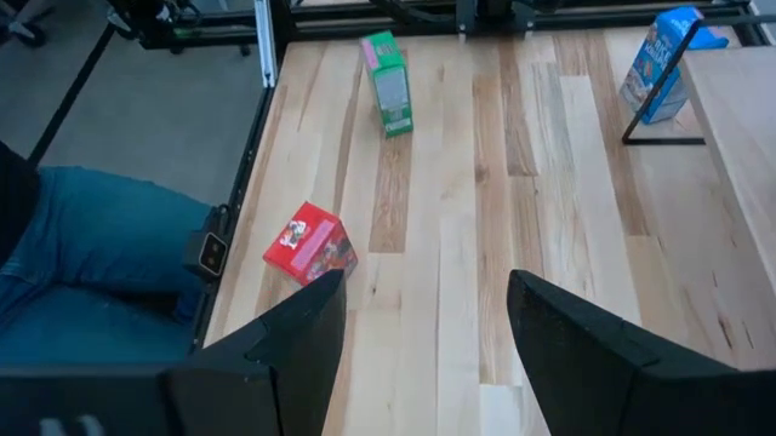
Toward which side edge of the image should the green cereal box at x=383, y=59 be moved to line up with the gripper?
Answer:
Right.
Image-space vertical direction needed to move the red box at x=311, y=248 onto the green cereal box at x=383, y=59: up or down?
Answer:
Up.
Moving the gripper left: does that take it away from the red box at x=311, y=248? Return a boolean.
Answer:
False
Moving forward 50cm, would the gripper's fingertips stop short of the red box at x=311, y=248? Return a boolean.
Answer:
False
